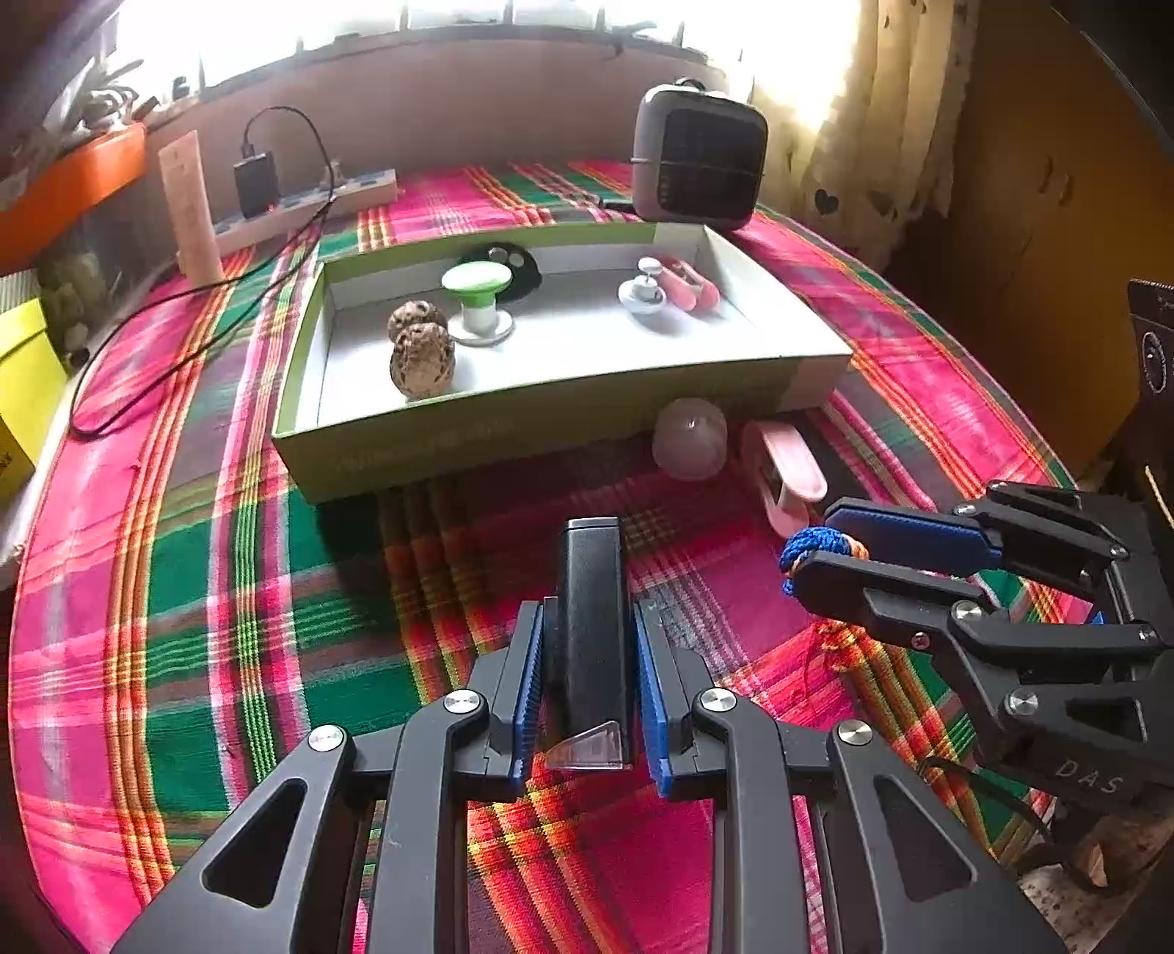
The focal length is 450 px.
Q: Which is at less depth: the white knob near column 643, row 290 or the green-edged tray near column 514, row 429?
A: green-edged tray
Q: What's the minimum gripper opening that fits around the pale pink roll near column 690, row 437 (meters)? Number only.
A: 0.027
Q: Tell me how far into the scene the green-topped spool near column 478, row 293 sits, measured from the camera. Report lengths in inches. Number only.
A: 7.2
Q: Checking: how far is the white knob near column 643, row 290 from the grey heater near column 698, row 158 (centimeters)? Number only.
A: 18.7
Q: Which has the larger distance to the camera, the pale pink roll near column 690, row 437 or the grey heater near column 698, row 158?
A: grey heater
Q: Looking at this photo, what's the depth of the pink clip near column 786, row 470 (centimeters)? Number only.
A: 14.5
